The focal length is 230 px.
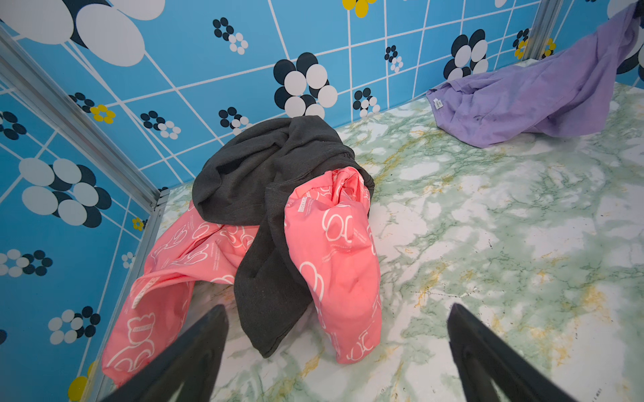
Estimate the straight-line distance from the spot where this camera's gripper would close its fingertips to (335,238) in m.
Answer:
0.111

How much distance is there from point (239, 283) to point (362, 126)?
1.564 ft

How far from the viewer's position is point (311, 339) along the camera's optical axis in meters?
0.294

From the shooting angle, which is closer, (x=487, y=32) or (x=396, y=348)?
(x=396, y=348)

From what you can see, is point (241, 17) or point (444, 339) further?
point (241, 17)

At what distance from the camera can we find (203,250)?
273 mm

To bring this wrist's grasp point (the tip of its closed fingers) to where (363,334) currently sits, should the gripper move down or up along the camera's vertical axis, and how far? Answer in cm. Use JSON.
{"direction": "down", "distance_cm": 9.3}

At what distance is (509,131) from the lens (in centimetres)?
45.0

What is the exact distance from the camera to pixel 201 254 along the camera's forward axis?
26.6 centimetres

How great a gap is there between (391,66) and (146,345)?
701 mm

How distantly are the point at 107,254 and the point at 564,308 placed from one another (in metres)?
0.746

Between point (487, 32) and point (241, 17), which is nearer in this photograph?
point (241, 17)

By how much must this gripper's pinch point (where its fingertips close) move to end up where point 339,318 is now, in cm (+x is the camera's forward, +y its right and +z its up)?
(10.6, 0.4, -5.8)

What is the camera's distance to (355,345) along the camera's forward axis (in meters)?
0.237

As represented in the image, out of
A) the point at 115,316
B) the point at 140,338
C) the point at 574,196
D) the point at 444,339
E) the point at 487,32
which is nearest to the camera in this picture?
the point at 140,338

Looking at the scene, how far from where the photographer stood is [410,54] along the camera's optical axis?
62.2 cm

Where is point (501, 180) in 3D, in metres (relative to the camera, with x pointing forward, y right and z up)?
(0.407, 0.298, 0.010)

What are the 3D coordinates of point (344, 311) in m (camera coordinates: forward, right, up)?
(0.202, 0.008, -0.104)

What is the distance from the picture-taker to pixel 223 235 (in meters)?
0.312

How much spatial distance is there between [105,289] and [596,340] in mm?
734

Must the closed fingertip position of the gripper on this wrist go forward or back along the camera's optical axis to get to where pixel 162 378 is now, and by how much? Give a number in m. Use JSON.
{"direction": "back", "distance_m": 0.033}

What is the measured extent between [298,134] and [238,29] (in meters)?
0.271

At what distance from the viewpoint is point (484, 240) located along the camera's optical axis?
1.114ft

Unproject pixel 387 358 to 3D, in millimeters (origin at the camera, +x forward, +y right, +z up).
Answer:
(266, 62, -190)

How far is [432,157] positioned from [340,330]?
0.386 m

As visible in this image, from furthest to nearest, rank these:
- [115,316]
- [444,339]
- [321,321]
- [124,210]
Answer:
[124,210] > [115,316] > [444,339] > [321,321]

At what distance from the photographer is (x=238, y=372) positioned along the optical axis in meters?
0.283
